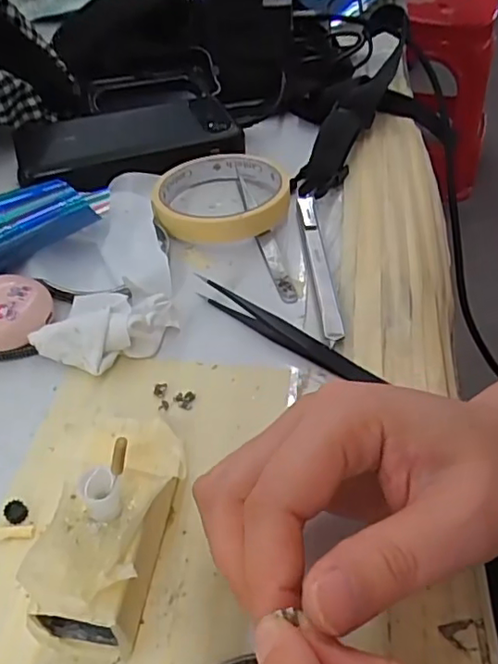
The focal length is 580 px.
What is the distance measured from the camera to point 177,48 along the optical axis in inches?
19.61

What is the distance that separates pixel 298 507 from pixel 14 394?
185 millimetres

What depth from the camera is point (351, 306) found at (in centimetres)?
32.2

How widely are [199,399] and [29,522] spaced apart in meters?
0.093

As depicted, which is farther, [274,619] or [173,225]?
[173,225]

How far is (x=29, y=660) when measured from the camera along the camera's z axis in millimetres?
200

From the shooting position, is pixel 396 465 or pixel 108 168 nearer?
pixel 396 465

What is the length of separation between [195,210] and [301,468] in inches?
10.70

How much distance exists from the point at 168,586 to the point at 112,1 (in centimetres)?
51.2

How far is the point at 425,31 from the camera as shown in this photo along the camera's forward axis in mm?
1580

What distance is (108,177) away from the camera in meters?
0.404

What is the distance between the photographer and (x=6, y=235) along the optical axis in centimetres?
31.9

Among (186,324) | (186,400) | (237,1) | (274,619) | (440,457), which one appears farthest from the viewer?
(237,1)

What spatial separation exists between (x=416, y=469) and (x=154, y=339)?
0.551 feet

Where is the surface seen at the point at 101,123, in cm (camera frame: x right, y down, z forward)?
(-10.7, -15.0, 43.1)

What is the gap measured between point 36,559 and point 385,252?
252 mm

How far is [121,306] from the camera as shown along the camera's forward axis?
298 mm

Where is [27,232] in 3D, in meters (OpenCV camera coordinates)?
(-0.121, -0.054, 0.321)

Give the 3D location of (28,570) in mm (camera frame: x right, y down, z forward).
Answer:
(-69, 75, 180)

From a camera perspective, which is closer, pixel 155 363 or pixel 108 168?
pixel 155 363

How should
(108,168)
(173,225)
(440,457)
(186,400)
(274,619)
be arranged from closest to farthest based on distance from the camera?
(274,619) → (440,457) → (186,400) → (173,225) → (108,168)

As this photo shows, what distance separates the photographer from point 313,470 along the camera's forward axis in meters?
0.164

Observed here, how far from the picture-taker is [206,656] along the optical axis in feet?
0.656
